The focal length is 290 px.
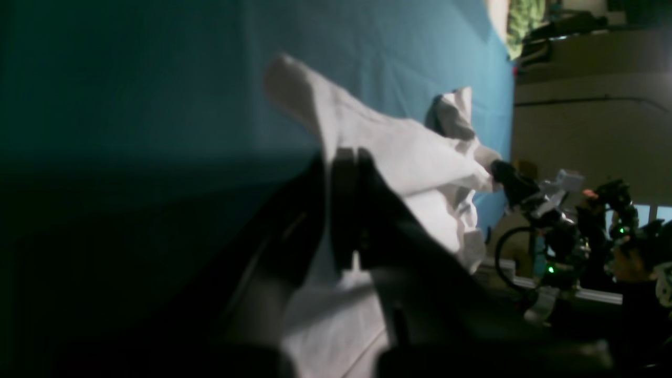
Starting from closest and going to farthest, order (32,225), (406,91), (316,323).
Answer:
(32,225)
(316,323)
(406,91)

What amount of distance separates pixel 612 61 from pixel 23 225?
375.5 cm

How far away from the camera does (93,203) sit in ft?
0.402

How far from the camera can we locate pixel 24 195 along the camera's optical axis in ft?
0.347

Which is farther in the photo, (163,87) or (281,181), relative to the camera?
(281,181)

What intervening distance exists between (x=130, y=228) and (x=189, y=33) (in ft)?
0.349

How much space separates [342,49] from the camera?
0.839 ft

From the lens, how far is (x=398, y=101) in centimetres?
34.2

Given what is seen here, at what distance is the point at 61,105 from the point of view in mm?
114

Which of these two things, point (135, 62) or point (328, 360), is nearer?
point (135, 62)

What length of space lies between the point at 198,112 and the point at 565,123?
3.538m

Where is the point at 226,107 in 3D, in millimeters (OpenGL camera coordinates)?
(-69, 50, -170)

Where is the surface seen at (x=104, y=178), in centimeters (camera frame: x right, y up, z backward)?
(-10.5, 0.6, -12.6)

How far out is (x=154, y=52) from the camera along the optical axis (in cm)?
14.1

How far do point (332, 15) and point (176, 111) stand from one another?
165 millimetres

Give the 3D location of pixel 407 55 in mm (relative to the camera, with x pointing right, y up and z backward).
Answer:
(83, 171, -359)

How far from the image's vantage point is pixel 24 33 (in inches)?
4.14

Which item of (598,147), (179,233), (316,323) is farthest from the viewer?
(598,147)

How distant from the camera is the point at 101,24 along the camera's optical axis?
123 mm

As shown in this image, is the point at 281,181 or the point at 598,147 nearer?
the point at 281,181

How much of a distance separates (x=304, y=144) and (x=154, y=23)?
113 mm

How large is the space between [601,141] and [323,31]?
3481 mm

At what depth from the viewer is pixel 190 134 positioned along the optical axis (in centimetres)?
15.5
